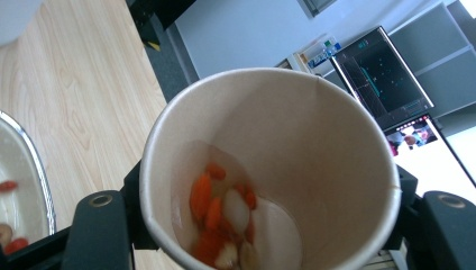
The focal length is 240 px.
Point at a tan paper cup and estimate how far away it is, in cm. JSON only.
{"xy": [268, 120], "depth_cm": 11.3}
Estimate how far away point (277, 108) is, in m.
0.108
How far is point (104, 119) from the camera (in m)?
0.374
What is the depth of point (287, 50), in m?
1.401
